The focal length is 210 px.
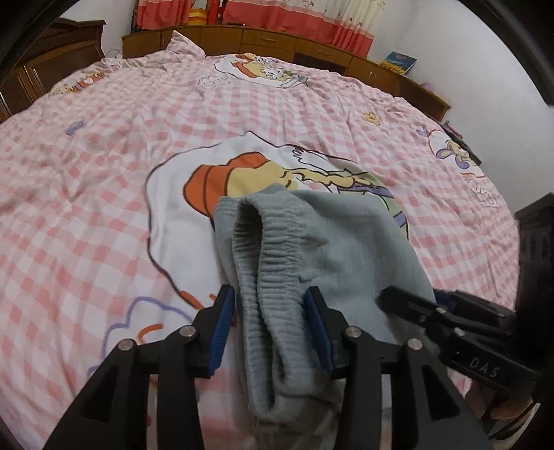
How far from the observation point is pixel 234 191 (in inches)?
8.24

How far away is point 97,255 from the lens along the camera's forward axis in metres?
0.134

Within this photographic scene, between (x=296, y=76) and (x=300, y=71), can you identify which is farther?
(x=300, y=71)

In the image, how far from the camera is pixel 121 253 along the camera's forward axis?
5.57 inches

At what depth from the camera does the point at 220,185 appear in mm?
211

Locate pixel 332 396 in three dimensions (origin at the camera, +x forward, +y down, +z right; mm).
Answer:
(81, 80, 32)

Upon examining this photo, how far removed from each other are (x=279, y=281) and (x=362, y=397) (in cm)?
7.4

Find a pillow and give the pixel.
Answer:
[184, 45]

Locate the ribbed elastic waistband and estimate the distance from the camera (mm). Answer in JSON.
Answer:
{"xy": [274, 249], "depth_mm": 113}

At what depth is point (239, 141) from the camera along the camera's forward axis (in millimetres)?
278

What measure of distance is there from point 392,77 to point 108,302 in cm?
254.3

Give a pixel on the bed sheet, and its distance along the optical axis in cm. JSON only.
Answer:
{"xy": [104, 208], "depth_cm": 16.7}

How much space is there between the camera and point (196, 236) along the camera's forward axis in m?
0.166

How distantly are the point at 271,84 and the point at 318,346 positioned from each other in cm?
60.5

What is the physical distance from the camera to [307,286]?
12.2 cm

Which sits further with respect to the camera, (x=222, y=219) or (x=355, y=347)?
(x=222, y=219)

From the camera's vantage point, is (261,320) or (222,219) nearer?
(261,320)

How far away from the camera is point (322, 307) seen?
0.096m

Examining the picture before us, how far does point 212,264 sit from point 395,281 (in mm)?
137

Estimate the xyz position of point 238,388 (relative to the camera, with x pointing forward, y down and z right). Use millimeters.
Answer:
(104, 92, -18)
